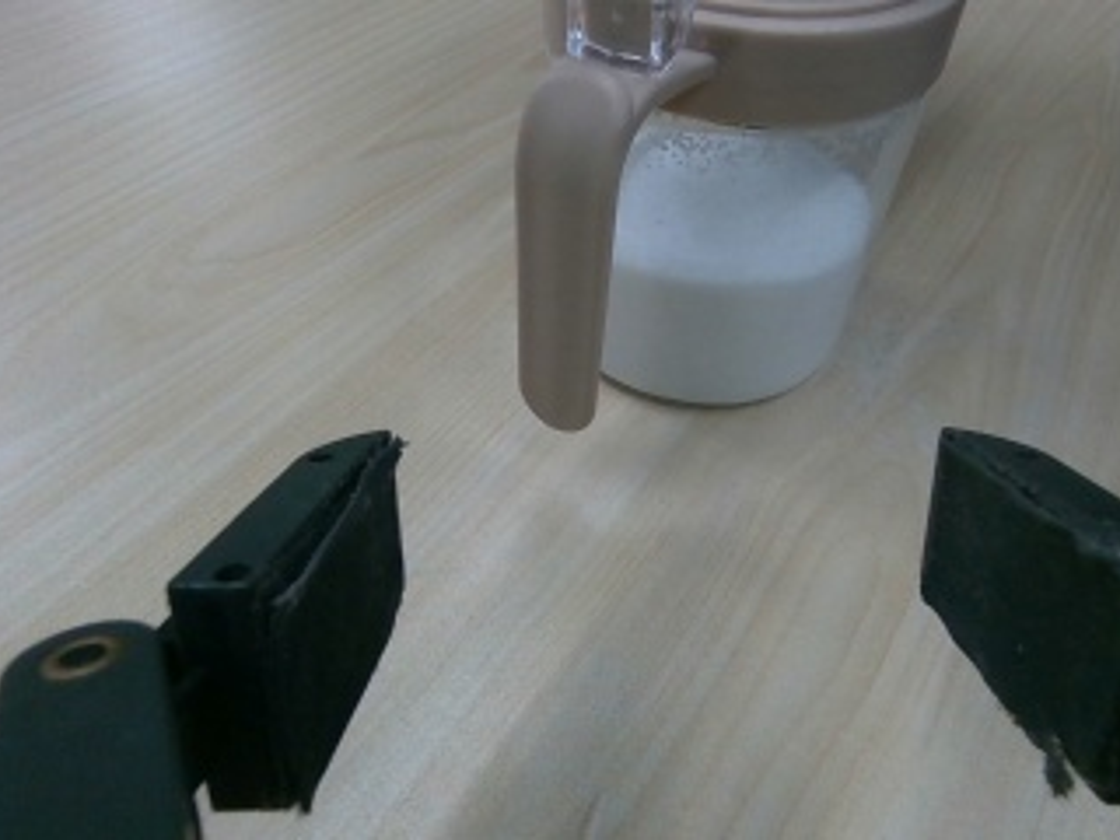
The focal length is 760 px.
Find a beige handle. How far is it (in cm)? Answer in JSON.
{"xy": [593, 103], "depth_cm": 11.3}
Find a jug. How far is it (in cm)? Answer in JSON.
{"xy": [715, 134], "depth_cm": 13.7}
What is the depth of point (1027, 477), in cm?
8.2
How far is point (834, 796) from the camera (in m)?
0.13
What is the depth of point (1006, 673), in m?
0.08
